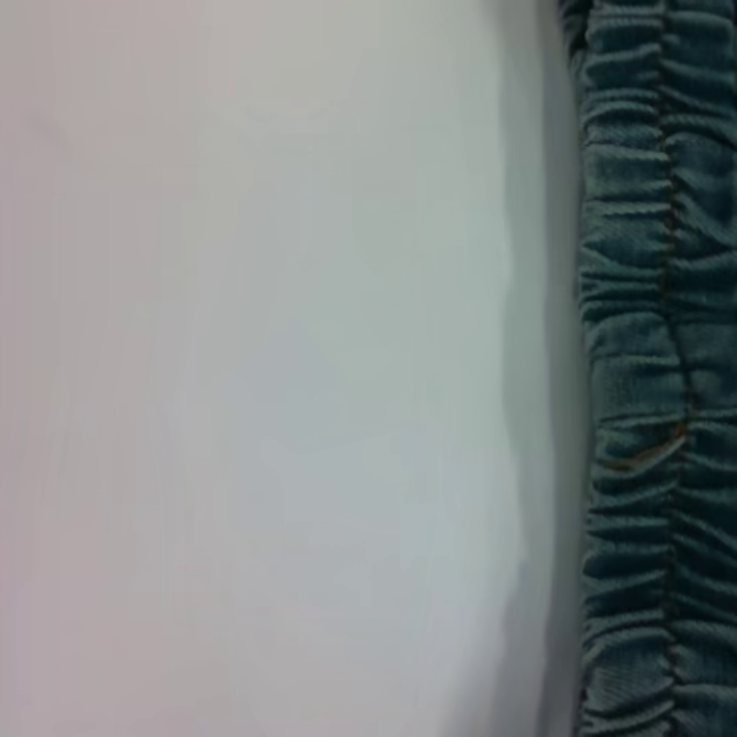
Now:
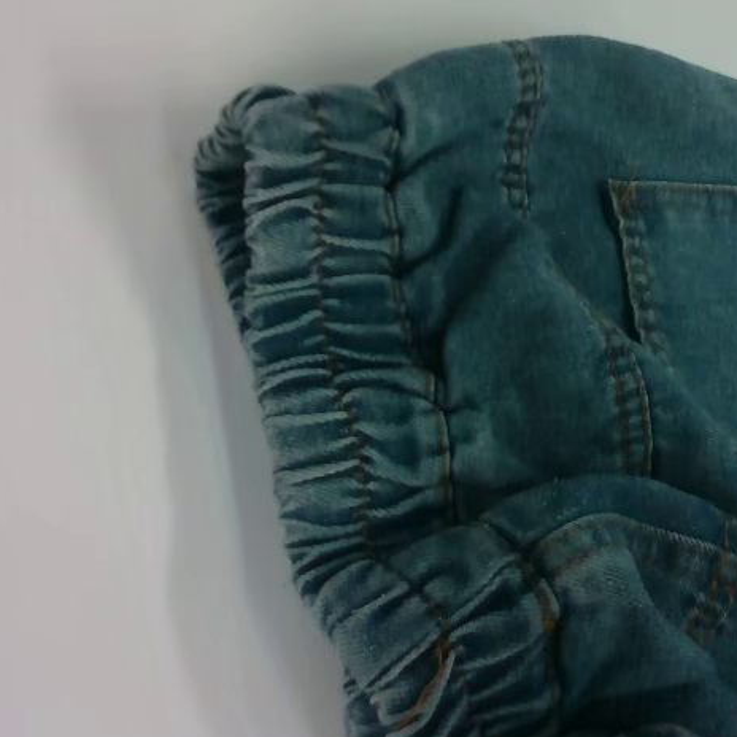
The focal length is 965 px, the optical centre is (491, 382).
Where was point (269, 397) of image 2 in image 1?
[595, 124]
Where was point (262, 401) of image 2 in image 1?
[588, 127]
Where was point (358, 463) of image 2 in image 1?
[669, 207]
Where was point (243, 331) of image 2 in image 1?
[576, 58]
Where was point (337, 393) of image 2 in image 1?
[661, 133]
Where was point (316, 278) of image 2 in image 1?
[663, 8]
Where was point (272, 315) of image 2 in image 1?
[612, 40]
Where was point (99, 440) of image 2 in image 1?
[442, 148]
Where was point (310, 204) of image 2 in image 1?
out of view
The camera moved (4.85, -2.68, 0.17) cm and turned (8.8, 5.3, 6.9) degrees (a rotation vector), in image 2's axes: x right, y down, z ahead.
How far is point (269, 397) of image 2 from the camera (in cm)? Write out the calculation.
Match in image 1: (595, 124)
Lens distortion: small
Corrected for the turn = (595, 124) rotated by (-8.8, -5.3, -6.9) degrees = (482, 273)
Disparity in x = 482 - 269 = 213 px
Pixels from centre = 482 - 491 = -9 px
Depth = (focal length × move right - pixels from centre × move ahead) / disparity = (965 × 4.85 - (-9) × 0.17) / 213 = (4680.25 - (-1.53)) / 213 = 4681.78 / 213 = 22.0 cm
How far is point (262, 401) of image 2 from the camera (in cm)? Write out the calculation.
Match in image 1: (588, 127)
Lens distortion: small
Corrected for the turn = (588, 127) rotated by (-8.8, -5.3, -6.9) degrees = (475, 277)
Disparity in x = 475 - 262 = 213 px
Pixels from centre = 475 - 491 = -16 px
Depth = (focal length × move right - pixels from centre × move ahead) / disparity = (965 × 4.85 - (-16) × 0.17) / 213 = (4680.25 - (-2.72)) / 213 = 4682.97 / 213 = 22.0 cm
